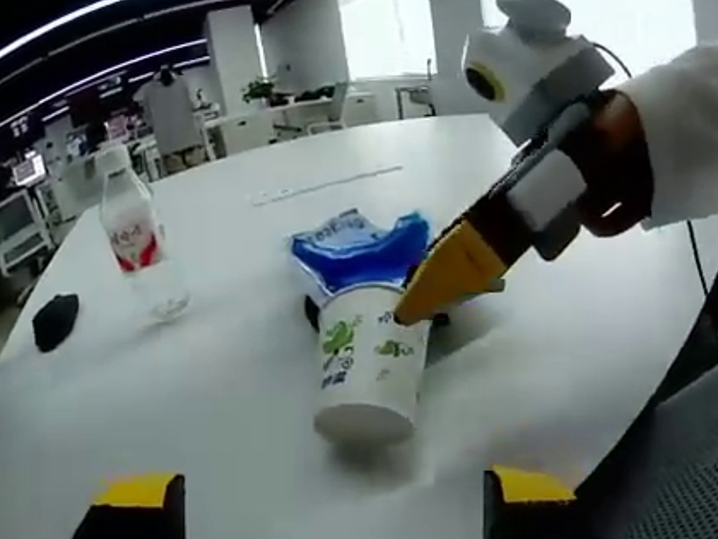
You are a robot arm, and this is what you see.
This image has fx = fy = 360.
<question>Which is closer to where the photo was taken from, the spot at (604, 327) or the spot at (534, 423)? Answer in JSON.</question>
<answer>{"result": "spot at (534, 423)"}</answer>
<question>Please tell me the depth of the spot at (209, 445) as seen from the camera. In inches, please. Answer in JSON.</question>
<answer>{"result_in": 7.7}</answer>
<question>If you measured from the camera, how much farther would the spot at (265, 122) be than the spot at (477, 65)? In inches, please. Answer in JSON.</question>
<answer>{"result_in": 120.5}</answer>
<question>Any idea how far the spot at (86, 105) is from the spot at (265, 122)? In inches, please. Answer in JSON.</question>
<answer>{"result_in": 69.3}</answer>
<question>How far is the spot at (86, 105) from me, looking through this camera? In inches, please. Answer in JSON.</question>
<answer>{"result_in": 90.2}</answer>
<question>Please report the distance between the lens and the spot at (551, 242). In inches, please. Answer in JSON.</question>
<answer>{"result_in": 6.2}</answer>
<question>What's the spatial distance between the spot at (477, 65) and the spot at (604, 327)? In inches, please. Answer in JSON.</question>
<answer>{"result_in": 9.1}</answer>
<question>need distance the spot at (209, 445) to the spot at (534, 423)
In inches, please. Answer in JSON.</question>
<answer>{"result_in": 8.2}</answer>
